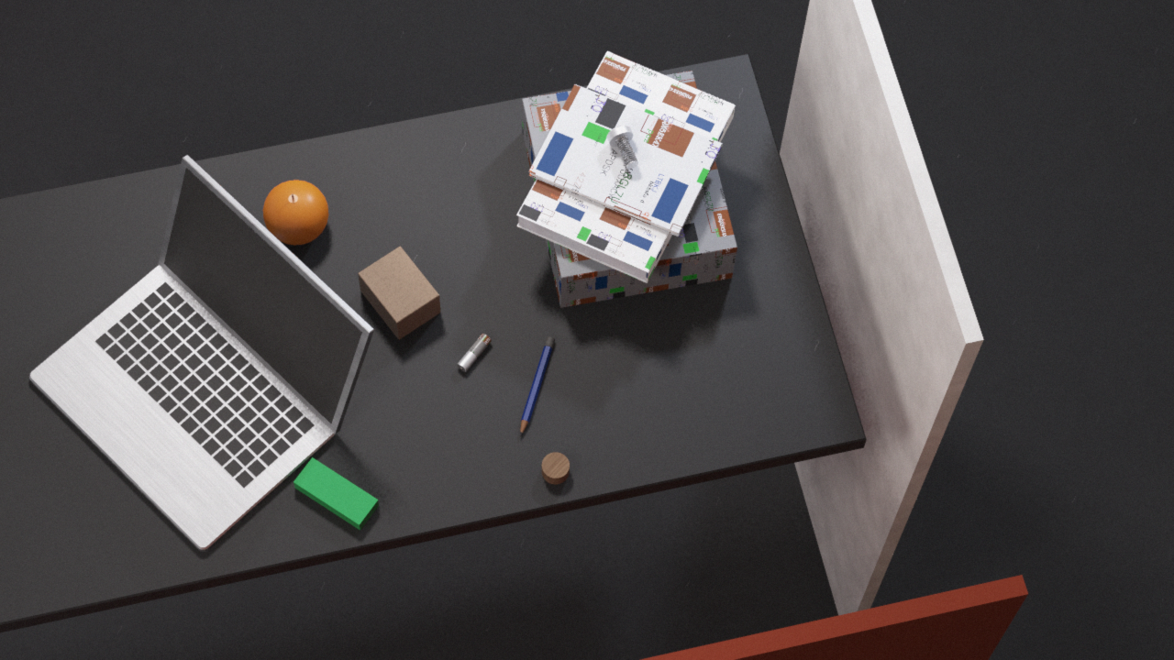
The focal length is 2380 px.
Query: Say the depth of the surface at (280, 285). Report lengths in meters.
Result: roughly 2.72 meters
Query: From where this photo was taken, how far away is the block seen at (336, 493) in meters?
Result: roughly 2.75 meters
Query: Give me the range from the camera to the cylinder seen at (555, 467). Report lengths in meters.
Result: roughly 2.77 meters
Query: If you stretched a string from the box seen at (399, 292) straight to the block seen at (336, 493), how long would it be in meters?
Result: roughly 0.25 meters
